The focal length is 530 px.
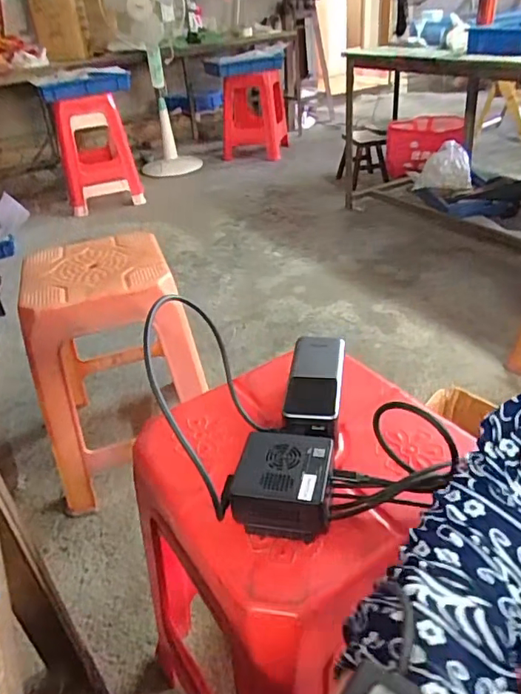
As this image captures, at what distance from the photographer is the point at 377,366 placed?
1512 millimetres

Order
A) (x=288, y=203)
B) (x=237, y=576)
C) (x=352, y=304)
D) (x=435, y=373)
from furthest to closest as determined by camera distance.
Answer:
(x=288, y=203) → (x=352, y=304) → (x=435, y=373) → (x=237, y=576)

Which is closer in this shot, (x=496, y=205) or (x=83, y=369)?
(x=83, y=369)

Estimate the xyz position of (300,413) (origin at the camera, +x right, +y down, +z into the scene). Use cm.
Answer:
(3.8, 6.2, 49.3)

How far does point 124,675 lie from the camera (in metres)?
0.850

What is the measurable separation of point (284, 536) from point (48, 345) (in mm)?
688

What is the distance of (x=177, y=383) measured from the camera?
1.156 m

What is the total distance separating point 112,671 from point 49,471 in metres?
0.505

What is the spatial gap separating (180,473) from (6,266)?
81.20 inches

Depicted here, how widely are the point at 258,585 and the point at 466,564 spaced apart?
0.193m

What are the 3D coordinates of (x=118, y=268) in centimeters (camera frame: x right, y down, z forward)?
(-27.7, -15.3, 103.1)

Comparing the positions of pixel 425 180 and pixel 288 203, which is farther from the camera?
pixel 288 203

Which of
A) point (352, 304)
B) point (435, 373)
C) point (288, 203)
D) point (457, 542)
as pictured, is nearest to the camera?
point (457, 542)

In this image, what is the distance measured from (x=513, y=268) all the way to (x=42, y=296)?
1577 millimetres

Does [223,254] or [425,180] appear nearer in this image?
[223,254]

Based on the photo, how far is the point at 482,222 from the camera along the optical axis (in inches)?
90.52

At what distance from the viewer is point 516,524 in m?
0.262

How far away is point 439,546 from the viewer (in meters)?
0.267

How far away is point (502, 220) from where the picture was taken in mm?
2321

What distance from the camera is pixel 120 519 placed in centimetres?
109.6

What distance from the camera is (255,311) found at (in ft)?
5.930

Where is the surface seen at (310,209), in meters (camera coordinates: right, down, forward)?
(0.260, -0.714, 2.752)

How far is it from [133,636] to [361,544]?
0.642 meters
